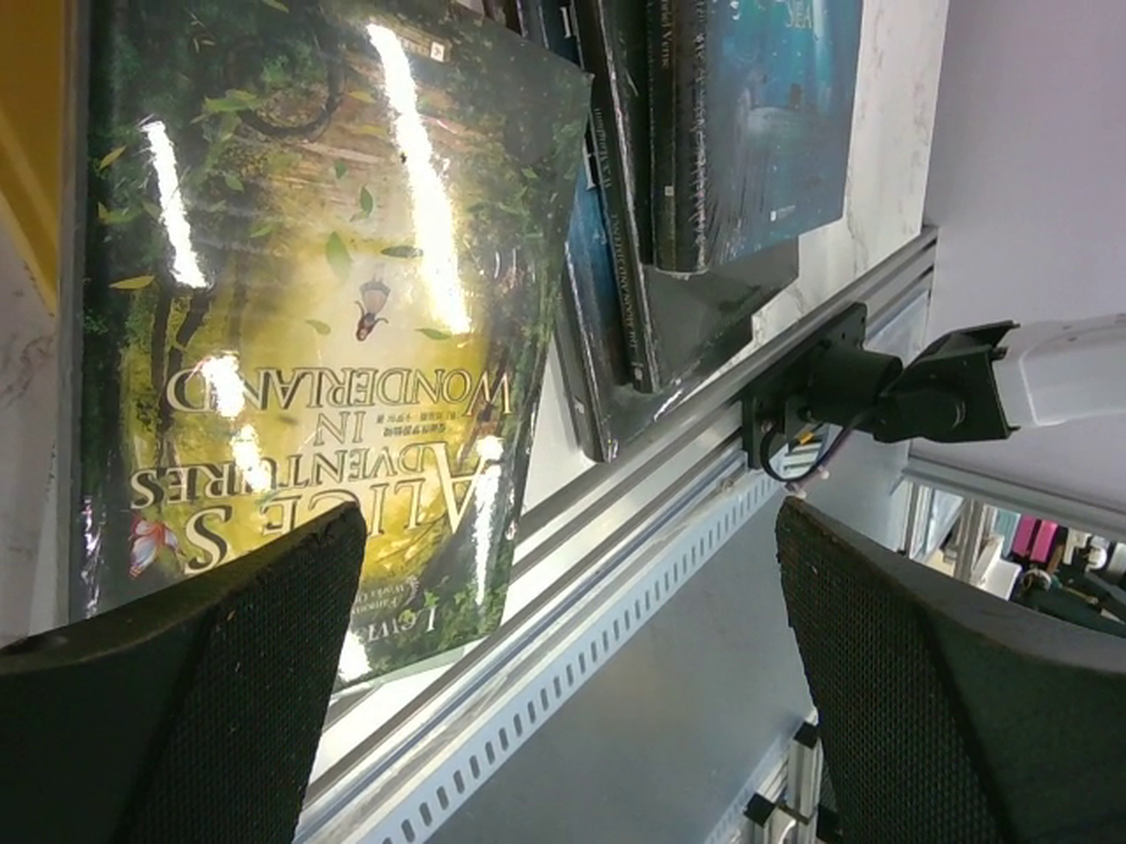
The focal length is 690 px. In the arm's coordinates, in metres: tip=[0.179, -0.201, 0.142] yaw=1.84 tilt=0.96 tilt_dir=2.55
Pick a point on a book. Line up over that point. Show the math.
Book: pixel (310, 289)
Spot straight below the gripper: (355, 427)
Offset right in the image ~ -0.010 m
Offset up in the image ~ 0.042 m
Image right, in the arm's axes = (cos(yaw), sin(yaw)) = (cos(1.84), sin(1.84)) = (-0.266, 0.964)
Image up, in the arm's axes = (-sin(yaw), cos(yaw)) = (-0.964, -0.266)
Move = offset right * image right + offset up * image up = -0.010 * (-0.266, 0.964) + 0.042 * (-0.964, -0.266) = (-0.038, -0.021) m
Target = tip + move = (0.179, -0.201) + (-0.038, -0.021) = (0.141, -0.222) m
Distance to move = sqrt((-0.038)**2 + (-0.021)**2) = 0.043 m
Lined up already (within 0.02 m)? 0.043 >= 0.02, so no
